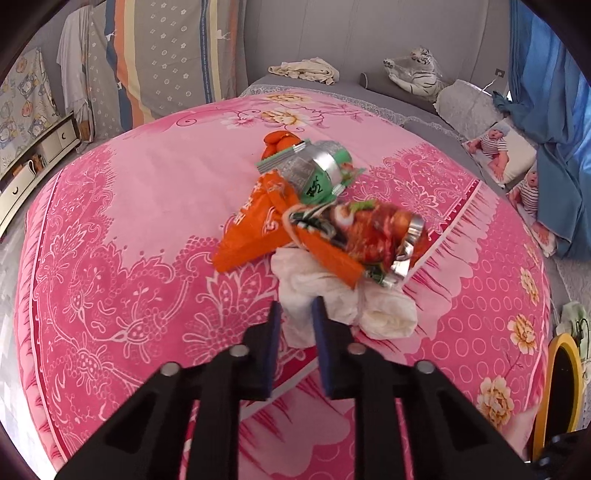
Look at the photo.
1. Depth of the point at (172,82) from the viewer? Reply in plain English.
1228 mm or so.
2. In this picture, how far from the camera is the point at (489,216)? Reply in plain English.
Close to 237 mm.
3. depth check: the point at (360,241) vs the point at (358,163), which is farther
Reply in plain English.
That's the point at (358,163).
